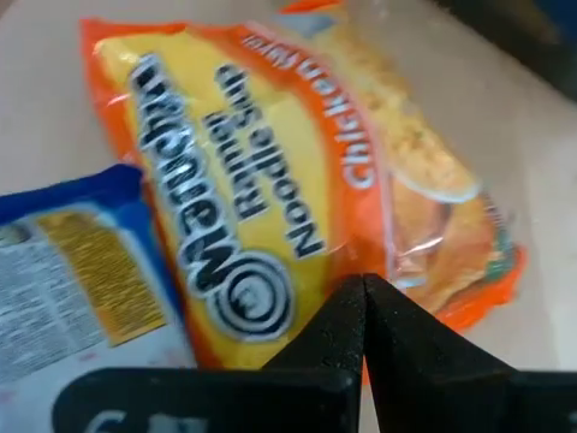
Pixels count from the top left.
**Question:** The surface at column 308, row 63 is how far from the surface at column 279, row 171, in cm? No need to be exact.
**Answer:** around 4 centimetres

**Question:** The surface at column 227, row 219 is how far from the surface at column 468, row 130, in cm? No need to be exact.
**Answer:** around 15 centimetres

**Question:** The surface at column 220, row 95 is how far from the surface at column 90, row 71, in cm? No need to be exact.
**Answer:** around 5 centimetres

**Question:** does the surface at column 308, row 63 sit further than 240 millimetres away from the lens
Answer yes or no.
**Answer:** no

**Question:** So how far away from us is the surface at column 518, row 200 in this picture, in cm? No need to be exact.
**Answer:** around 18 centimetres

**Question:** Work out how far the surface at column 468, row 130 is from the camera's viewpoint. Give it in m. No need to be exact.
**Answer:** around 0.19 metres

